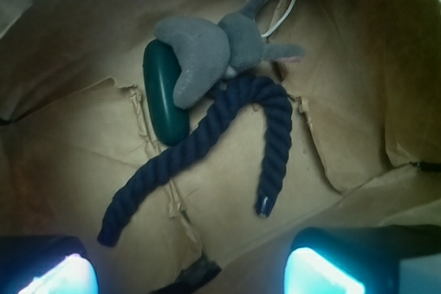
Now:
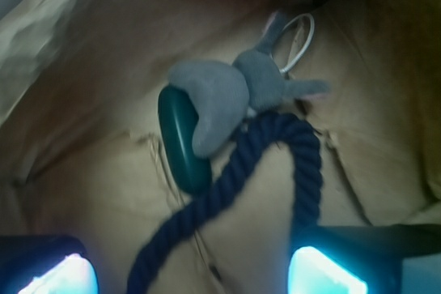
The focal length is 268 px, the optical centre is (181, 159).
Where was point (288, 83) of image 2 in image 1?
[267, 45]
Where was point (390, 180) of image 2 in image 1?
[352, 147]
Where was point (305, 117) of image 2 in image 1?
[280, 83]
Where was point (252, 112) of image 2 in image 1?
[232, 71]
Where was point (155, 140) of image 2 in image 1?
[138, 92]
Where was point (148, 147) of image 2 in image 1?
[131, 96]
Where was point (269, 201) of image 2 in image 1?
[240, 158]
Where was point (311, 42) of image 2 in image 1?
[292, 11]
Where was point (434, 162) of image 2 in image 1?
[394, 132]
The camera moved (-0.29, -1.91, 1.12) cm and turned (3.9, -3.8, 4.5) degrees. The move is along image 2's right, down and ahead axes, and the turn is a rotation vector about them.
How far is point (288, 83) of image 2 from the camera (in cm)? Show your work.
Same point in image 1: (267, 45)
Lens distortion: small
Corrected for the turn = (267, 45) rotated by (-3.9, 3.8, -4.5) degrees = (276, 57)
Shift in y = 57 − 83 = -26 px
Pixels from centre = 57 − 159 = -102 px
Depth = (focal length × move down − pixels from centre × move ahead) ÷ shift = (268 × (-1.91) − (-102) × 1.12) ÷ (-26) = (-511.88 − (-114.24)) ÷ (-26) = -397.64 ÷ (-26) = 15.3 cm
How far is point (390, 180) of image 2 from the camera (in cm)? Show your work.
Same point in image 1: (352, 147)
Lens distortion: too large to triangulate
Depth ≈ 16.1 cm
